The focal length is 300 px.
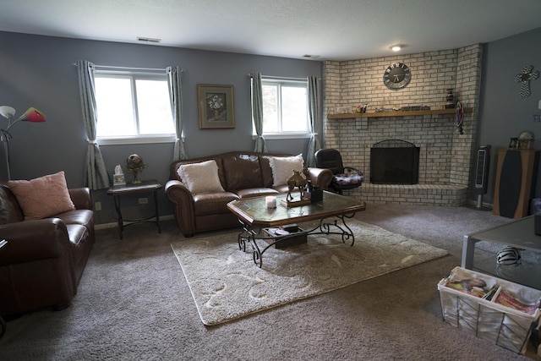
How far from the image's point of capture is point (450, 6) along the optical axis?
10.2ft

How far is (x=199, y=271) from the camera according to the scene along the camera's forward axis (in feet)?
8.89

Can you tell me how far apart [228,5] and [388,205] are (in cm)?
375

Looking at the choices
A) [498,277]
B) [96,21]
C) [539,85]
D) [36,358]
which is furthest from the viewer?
[539,85]

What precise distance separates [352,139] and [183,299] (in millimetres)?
4302

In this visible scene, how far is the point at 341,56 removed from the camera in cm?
510

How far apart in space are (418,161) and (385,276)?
342cm

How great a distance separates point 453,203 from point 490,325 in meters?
3.54

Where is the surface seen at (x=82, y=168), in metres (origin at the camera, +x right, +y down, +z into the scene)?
(-2.49, -0.16, 3.98)

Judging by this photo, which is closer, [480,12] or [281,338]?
[281,338]

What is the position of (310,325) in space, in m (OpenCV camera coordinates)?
(0.26, 0.94, 1.94)

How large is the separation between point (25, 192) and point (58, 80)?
1601 millimetres

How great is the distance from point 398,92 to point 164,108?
3958mm

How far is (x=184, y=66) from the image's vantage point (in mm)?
4406

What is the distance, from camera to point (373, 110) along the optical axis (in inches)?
211

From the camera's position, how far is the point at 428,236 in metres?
3.50

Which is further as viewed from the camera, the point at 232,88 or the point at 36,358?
the point at 232,88

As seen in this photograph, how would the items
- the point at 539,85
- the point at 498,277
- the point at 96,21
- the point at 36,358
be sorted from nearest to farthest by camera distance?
1. the point at 36,358
2. the point at 498,277
3. the point at 96,21
4. the point at 539,85

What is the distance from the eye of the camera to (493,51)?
4516mm

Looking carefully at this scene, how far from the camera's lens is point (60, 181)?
3232 mm

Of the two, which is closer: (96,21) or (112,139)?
(96,21)

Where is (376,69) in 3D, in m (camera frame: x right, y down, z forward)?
(1.88, -1.97, 5.33)

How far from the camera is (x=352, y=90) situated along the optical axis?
5.51 m
